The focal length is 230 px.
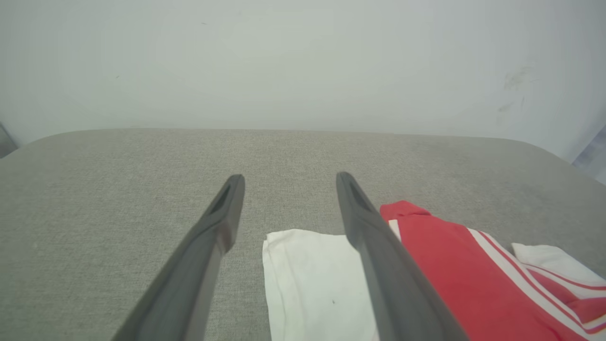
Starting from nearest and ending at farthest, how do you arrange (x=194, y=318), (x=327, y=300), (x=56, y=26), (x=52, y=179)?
(x=194, y=318)
(x=327, y=300)
(x=52, y=179)
(x=56, y=26)

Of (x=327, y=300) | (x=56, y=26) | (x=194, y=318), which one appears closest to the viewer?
(x=194, y=318)

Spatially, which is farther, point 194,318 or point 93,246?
point 93,246

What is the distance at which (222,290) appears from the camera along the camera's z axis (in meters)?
0.20

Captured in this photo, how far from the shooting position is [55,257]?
203 millimetres

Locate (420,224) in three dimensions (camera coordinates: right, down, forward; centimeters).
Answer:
(12.1, 6.1, 23.0)

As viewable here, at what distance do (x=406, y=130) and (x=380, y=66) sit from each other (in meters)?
0.22

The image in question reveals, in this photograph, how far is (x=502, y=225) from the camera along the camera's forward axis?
0.28 meters

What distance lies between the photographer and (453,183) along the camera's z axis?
34.5 cm

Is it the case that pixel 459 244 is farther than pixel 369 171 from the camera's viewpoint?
No

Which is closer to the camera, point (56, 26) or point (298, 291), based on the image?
point (298, 291)

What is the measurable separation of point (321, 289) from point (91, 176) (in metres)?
0.32

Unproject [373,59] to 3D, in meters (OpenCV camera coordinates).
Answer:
(0.182, -0.257, 0.571)

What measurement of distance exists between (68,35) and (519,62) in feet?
3.67

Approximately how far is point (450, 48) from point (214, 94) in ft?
2.00

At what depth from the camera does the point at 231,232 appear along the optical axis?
8.3 cm

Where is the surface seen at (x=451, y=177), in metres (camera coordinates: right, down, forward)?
(0.237, 0.023, 0.357)

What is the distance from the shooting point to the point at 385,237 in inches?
2.79

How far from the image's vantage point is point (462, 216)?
0.949ft

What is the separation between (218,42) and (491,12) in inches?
26.03

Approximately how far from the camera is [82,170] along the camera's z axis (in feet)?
1.01

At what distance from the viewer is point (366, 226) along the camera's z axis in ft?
0.25

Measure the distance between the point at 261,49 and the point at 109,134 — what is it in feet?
1.15
